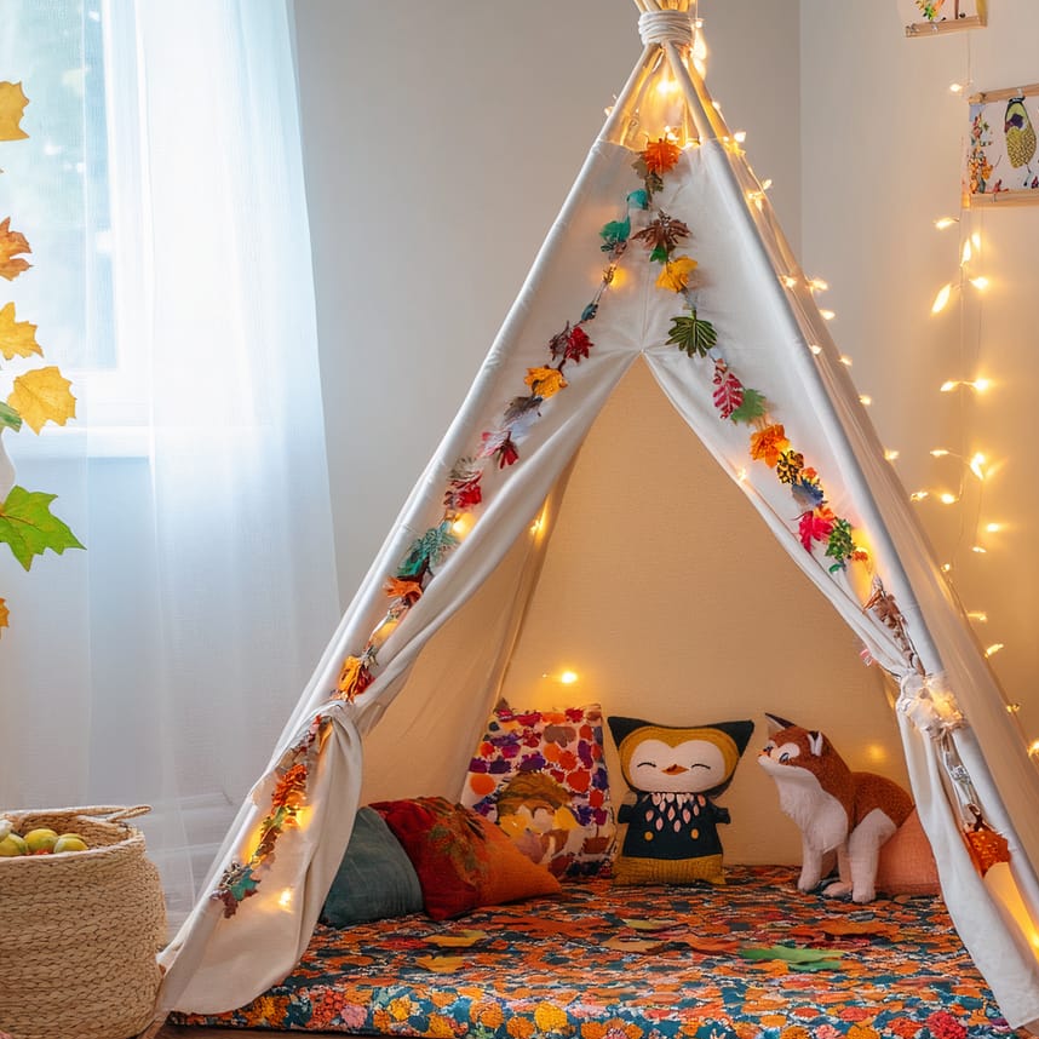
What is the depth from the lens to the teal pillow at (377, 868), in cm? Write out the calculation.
Edge pixels: (367, 807), (367, 923)
True size across the line of sight ≈ 24.5 cm
Apparent size = 923 − 807 = 116 px
Focal length ≈ 1730 px
Depth = focal length × true size ÷ apparent size = 1730 × 24.5 ÷ 116 = 365.4 cm
